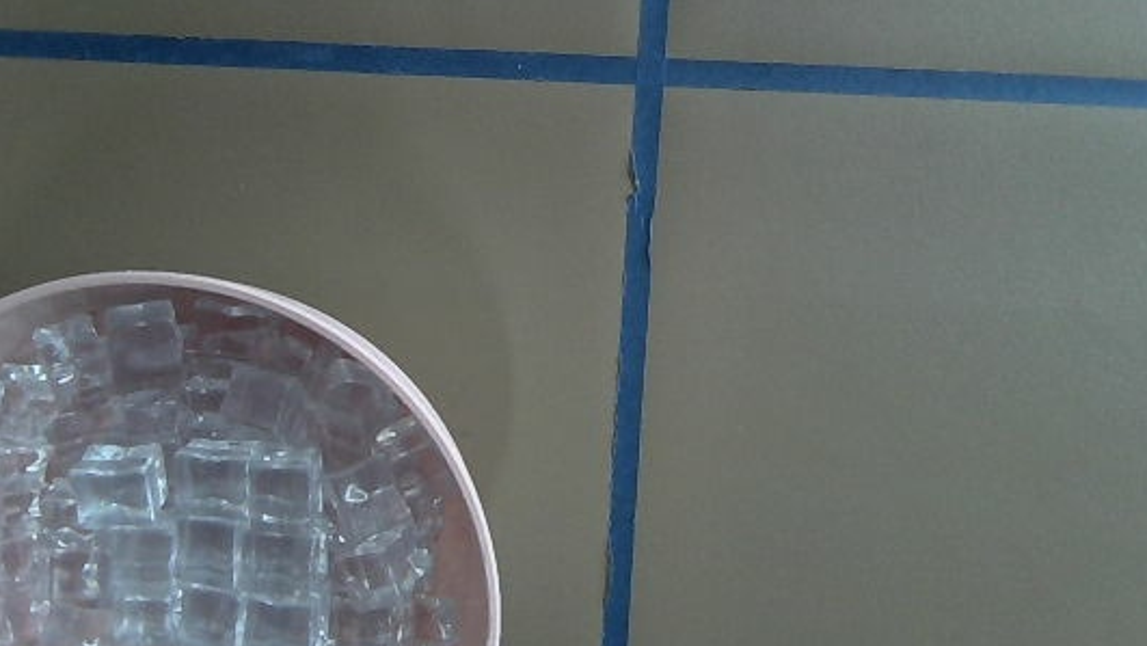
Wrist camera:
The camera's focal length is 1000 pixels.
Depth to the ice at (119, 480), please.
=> 33.5 cm
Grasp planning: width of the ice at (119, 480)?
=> 3.2 cm
